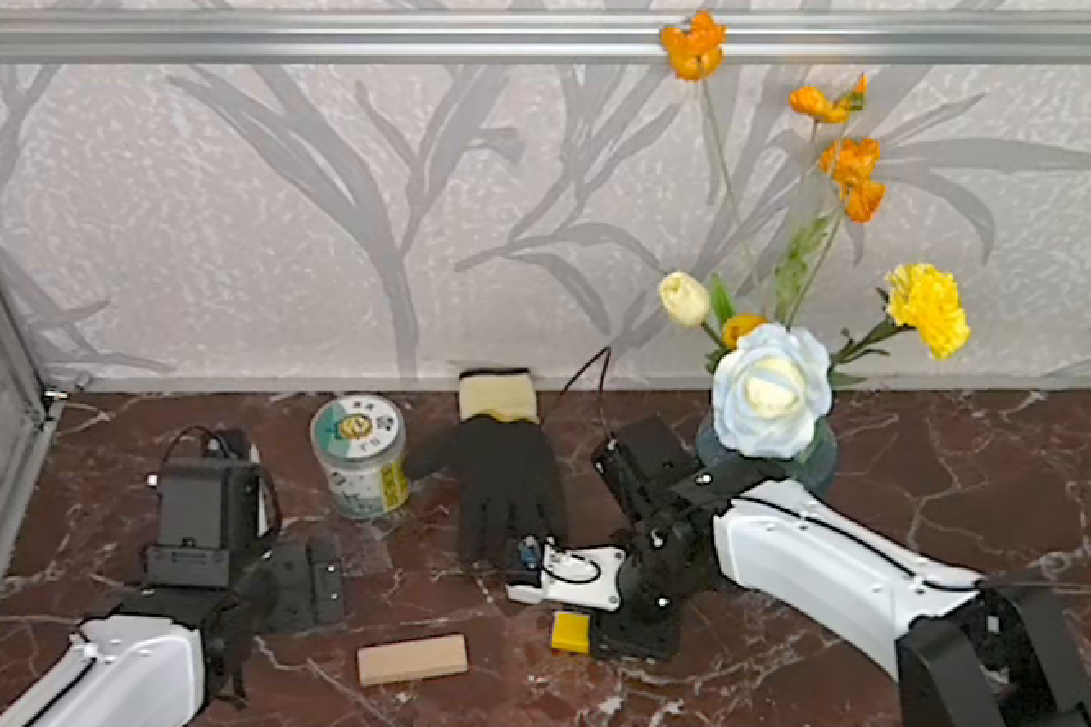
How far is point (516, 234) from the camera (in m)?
1.143
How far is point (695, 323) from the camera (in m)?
0.906
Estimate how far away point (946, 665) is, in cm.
61.2
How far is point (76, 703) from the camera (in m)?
0.564
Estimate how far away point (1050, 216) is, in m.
1.128
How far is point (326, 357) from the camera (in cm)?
125.2
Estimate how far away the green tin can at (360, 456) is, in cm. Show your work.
Real size ≈ 12.1 cm
Edges: (350, 392), (371, 521)
Apparent size = √((371 - 350)² + (521 - 392)²) = 131 px
Focal length ≈ 1210 px
Distance from the camera = focal length · real size / apparent size = 1210 · 12.1 / 131 = 111.8 cm
